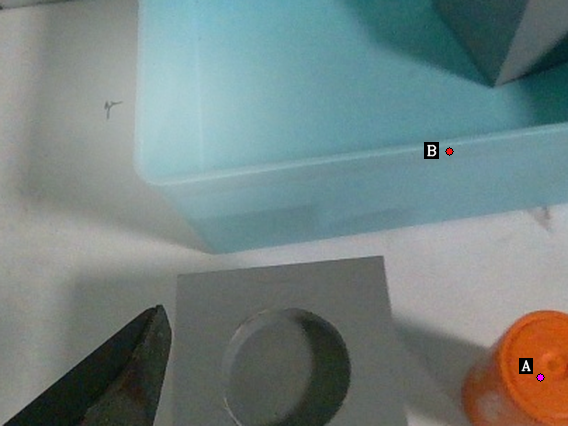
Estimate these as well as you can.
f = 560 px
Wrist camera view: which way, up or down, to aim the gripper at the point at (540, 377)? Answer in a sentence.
To line up on the point at (540, 377), the camera view shows the gripper should go down.
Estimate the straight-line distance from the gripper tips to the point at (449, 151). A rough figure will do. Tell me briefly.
The point at (449, 151) sits 16 centimetres from the gripper's fingertips.
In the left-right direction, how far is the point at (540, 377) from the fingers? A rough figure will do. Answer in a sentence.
To be in line with the point at (540, 377), the fingertips should slide 7 centimetres to the right.
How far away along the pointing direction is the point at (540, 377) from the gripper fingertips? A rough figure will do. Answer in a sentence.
To be level with the point at (540, 377), the gripper must still advance 8 centimetres.
